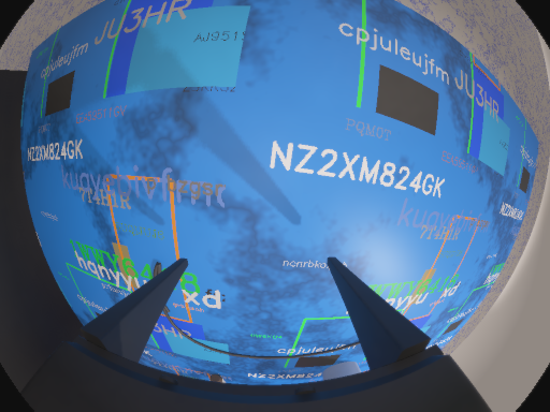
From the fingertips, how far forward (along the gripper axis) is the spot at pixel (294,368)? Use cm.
5.2 cm
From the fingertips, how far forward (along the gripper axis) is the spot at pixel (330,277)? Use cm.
2.6 cm
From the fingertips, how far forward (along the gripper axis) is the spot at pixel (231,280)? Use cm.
2.6 cm
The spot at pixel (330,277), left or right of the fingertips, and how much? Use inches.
Right 2.4 in
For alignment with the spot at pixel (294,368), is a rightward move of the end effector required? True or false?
True
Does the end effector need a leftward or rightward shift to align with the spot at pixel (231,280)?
Left
